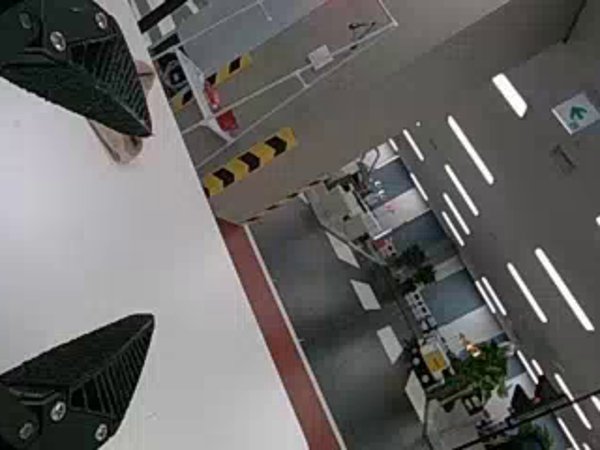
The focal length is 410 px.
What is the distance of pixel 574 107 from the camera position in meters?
2.768

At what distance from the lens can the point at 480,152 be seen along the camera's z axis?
6016mm

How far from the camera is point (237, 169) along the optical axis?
8.156 feet

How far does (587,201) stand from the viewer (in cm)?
364.6

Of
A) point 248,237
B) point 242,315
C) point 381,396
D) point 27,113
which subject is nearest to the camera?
point 27,113

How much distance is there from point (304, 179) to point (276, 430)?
8.327 feet

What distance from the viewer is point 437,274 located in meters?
13.297

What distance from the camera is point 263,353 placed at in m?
0.581

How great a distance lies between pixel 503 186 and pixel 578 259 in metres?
1.566

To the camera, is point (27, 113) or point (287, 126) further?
point (287, 126)

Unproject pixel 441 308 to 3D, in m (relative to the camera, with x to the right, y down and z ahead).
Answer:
(4.632, 2.732, 13.210)

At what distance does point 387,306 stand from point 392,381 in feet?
11.993

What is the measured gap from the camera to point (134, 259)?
433mm

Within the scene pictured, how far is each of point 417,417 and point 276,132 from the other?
5.148 m

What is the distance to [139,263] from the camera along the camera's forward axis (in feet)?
1.442

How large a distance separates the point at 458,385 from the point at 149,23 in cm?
800.7

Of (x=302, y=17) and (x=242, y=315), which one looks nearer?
(x=242, y=315)

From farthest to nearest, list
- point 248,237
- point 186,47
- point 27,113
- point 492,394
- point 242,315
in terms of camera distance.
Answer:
point 492,394 > point 248,237 > point 186,47 > point 242,315 > point 27,113

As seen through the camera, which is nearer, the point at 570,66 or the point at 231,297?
the point at 231,297

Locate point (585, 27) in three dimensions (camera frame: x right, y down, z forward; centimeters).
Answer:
(180.4, -124.9, 250.4)

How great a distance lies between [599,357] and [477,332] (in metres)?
7.465

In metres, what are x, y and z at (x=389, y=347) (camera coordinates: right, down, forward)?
(1.496, 2.061, 6.798)

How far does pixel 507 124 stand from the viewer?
176.71 inches
